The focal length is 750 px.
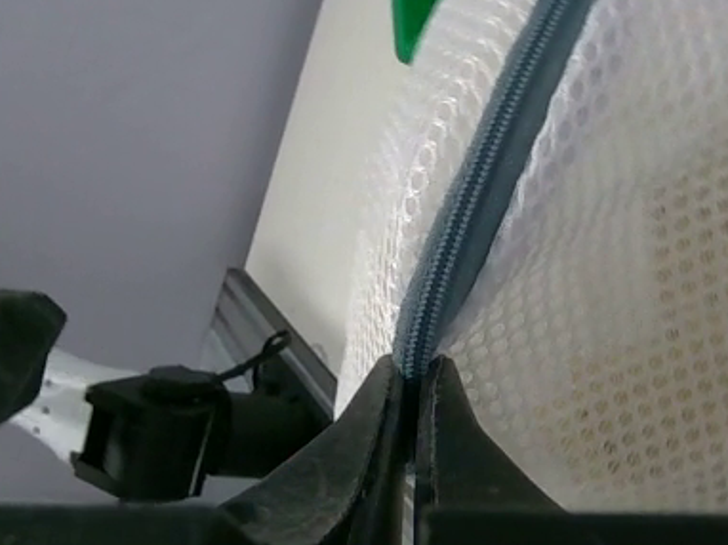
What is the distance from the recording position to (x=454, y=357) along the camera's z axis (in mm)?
136

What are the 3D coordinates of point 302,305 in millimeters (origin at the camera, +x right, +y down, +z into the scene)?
(-51, 28, 645)

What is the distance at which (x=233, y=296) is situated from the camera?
798 mm

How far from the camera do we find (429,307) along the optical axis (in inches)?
5.14

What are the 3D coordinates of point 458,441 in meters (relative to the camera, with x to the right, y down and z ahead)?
(0.012, 0.022, 0.096)

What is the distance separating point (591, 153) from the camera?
0.130m

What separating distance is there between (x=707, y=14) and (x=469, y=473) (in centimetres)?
10.0

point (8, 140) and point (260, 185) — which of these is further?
point (260, 185)

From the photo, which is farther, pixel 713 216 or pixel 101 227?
pixel 101 227

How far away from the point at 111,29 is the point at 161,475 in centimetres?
43.6

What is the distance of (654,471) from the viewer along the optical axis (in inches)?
5.92

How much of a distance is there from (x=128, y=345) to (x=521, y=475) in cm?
78.0

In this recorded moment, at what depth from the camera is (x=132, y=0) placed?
72.3 cm

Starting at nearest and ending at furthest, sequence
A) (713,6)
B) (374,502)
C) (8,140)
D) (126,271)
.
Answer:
(374,502) < (713,6) < (8,140) < (126,271)

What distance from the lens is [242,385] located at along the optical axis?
706mm

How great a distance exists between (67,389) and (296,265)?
22.8cm

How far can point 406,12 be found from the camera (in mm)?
436

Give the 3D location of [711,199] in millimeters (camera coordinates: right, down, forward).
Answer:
(68, -14, 140)

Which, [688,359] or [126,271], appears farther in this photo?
[126,271]

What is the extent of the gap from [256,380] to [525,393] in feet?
1.711

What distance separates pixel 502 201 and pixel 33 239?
70.8 centimetres

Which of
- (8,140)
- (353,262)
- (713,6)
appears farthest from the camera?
(8,140)

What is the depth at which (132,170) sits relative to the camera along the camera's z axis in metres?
0.767
